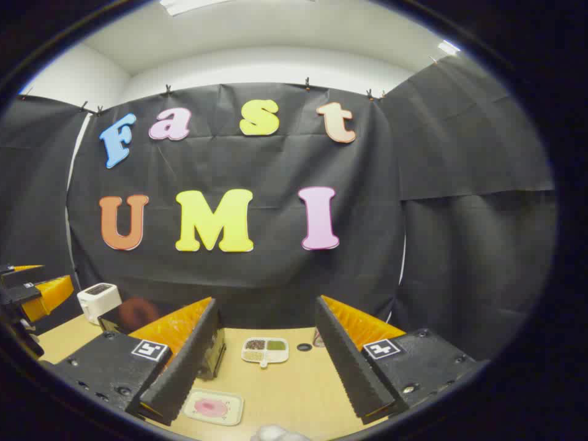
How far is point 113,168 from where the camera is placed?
657mm

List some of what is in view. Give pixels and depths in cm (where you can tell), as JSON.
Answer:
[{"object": "small dark disc", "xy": [304, 346], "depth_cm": 57.8}, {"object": "oven", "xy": [126, 316]}]

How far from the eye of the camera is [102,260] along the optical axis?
1.965ft

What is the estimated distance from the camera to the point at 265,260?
79.9 cm

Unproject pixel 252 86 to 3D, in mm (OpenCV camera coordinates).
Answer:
(-202, -898, 886)

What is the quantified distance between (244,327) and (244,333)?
0.108 m

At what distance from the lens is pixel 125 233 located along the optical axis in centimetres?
65.7

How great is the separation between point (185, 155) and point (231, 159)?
0.219 meters

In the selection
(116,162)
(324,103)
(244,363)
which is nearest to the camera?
(244,363)

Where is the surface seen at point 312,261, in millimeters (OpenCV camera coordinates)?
(81, 196, 829)

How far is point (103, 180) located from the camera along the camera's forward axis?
2.082 feet

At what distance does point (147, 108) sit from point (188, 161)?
22.71 inches

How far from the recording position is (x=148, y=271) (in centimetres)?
65.5

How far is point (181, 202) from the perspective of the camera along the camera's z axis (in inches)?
29.10

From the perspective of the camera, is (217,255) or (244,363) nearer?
(244,363)

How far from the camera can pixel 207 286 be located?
737 millimetres

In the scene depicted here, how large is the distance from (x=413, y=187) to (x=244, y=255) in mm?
852

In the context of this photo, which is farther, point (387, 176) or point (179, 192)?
point (387, 176)
